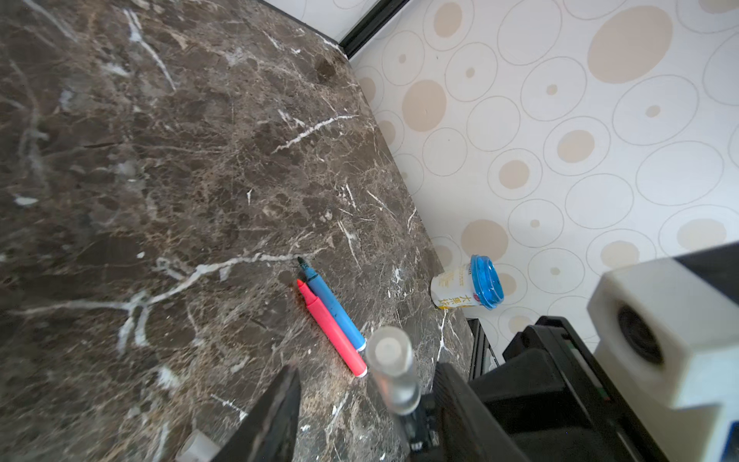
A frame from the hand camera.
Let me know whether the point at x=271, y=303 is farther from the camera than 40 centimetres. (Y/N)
N
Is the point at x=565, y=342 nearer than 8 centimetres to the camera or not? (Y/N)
N
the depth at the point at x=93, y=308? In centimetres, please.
Looks like 14.9 centimetres.
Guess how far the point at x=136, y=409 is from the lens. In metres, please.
The camera is 0.149 metres from the point at x=136, y=409.
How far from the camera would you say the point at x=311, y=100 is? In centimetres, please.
40.4 centimetres from the camera.
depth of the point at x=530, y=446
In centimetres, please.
Roughly 10.8 centimetres.
